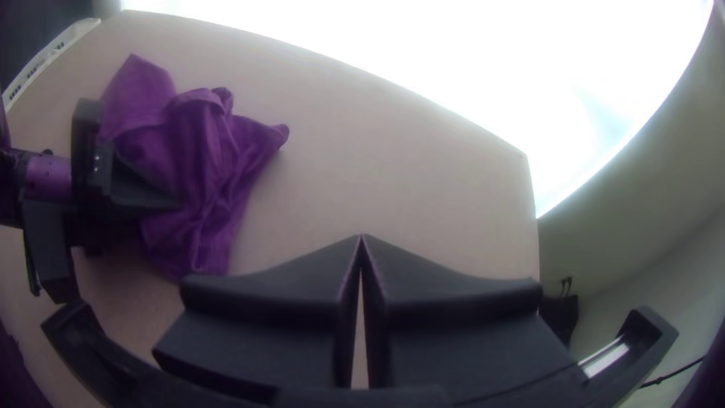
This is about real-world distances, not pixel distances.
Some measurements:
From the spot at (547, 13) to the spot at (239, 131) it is 0.574 m.
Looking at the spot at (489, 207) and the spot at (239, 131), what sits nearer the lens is the spot at (239, 131).
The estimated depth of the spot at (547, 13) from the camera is 0.342 m.
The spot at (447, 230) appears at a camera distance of 0.287 m.
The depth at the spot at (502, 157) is 0.405 m.
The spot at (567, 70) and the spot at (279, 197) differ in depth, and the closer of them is the spot at (279, 197).
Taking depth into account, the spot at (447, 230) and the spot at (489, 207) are 0.090 m apart.
